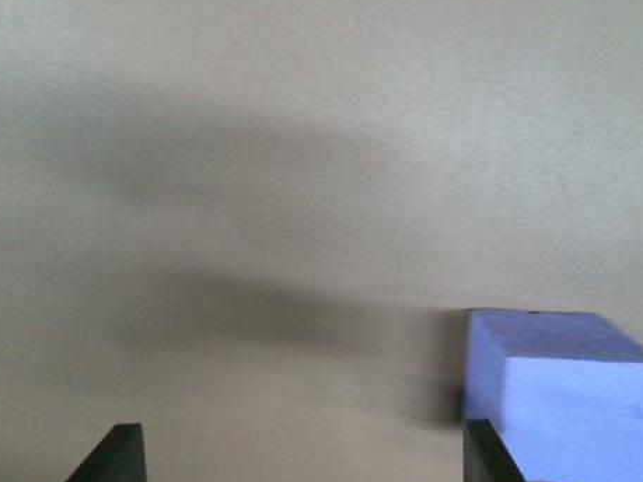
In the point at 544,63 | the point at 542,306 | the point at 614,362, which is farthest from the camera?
the point at 542,306

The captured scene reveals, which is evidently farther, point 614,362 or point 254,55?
point 254,55

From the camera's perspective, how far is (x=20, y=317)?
254 millimetres

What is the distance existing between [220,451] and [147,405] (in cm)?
4.1

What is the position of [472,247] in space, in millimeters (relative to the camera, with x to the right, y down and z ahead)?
(67, 3, 239)

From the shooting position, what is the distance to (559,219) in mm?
234

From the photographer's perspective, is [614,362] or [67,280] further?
[67,280]

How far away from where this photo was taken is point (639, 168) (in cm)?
22.8

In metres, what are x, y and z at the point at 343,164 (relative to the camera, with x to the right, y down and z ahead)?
(0.010, -0.033, 0.234)

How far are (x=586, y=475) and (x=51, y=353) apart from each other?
0.235 metres

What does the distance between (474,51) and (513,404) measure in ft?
0.464

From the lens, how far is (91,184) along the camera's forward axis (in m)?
0.241

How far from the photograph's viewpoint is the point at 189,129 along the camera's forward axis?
234 mm

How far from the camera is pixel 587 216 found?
23.4 centimetres

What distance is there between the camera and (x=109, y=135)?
9.31 inches

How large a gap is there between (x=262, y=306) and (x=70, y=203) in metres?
0.096

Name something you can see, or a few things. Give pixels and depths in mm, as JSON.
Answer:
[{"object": "purple block", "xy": [569, 404], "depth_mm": 193}]

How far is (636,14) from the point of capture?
0.710 ft
